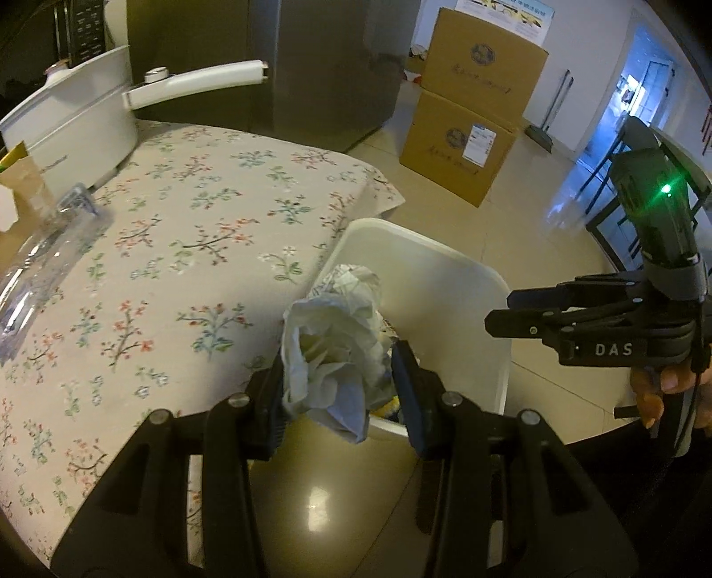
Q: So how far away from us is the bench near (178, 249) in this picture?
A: Around 0.206 m
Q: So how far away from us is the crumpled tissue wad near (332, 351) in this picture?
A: Around 0.113 m
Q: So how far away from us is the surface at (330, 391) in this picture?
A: Around 0.102 m
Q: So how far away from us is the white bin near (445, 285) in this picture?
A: Around 0.355 m
